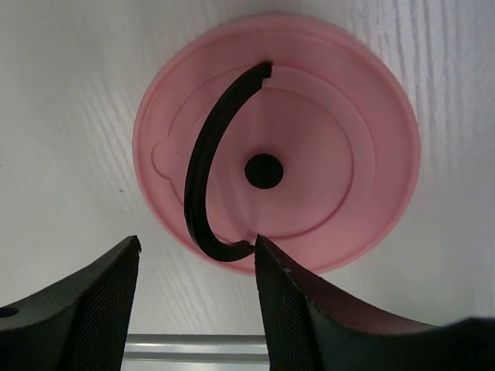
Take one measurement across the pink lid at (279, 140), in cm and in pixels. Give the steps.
Physical span ≈ 11.9 cm
Endpoints: (135, 124), (419, 156)
Span in the image = √((419 − 135)² + (156 − 124)²) = 286 px
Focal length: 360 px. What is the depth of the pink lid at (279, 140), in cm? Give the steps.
Depth = focal length × physical span / span in the image = 360 × 11.9 / 286 = 15.0 cm
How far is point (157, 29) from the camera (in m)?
0.16
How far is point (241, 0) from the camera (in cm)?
14.3
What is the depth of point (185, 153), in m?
0.17
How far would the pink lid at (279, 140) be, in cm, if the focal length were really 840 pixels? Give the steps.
Depth = focal length × physical span / span in the image = 840 × 11.9 / 286 = 35.0 cm
